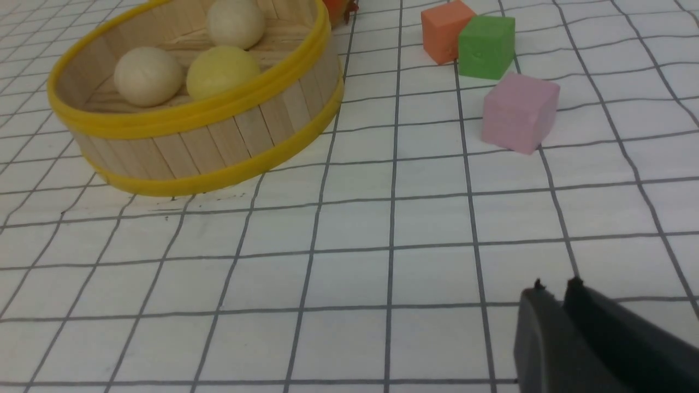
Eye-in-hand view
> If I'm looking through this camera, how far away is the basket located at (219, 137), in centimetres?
Seen from the camera, the basket located at (219, 137) lies at a depth of 32.4 centimetres.
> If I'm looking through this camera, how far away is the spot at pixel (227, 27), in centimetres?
Seen from the camera, the spot at pixel (227, 27) lies at a depth of 41.8 centimetres.
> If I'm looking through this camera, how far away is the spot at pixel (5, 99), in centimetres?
Seen from the camera, the spot at pixel (5, 99) lies at a depth of 53.8 centimetres.
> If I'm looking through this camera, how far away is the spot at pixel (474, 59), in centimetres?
Seen from the camera, the spot at pixel (474, 59) lies at a depth of 39.2 centimetres.
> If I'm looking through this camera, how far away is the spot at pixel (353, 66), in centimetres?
Seen from the camera, the spot at pixel (353, 66) lies at a depth of 44.9 centimetres.
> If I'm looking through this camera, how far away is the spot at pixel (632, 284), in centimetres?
Seen from the camera, the spot at pixel (632, 284) lies at a depth of 24.5 centimetres.
